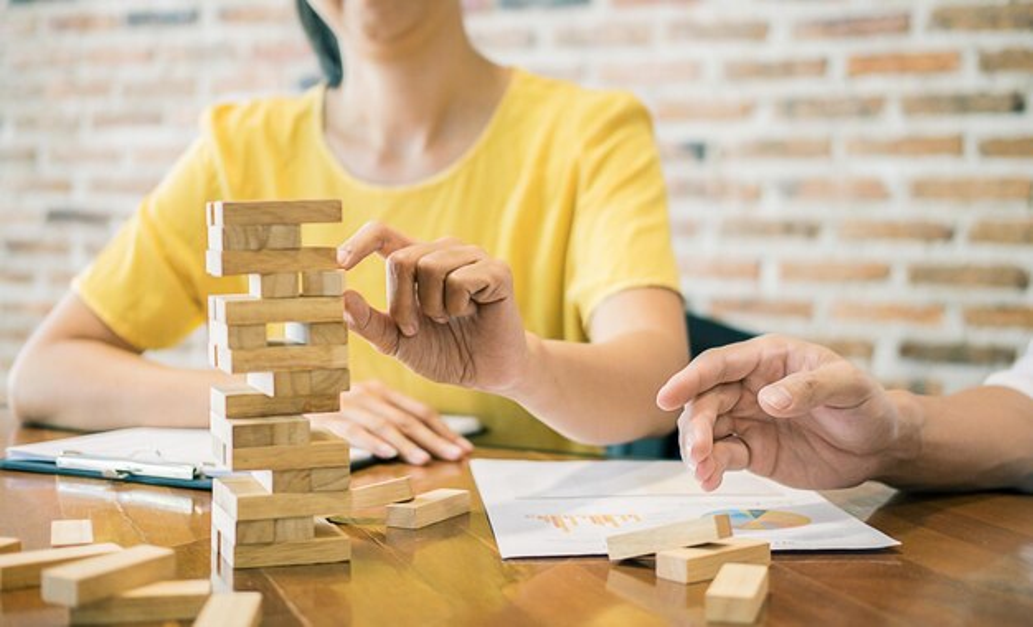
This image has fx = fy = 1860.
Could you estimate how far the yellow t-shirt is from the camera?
162.4cm
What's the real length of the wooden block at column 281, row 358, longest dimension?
6.9cm
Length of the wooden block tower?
19.0cm
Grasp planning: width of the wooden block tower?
7.0cm
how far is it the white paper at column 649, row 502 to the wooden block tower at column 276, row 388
26.7cm
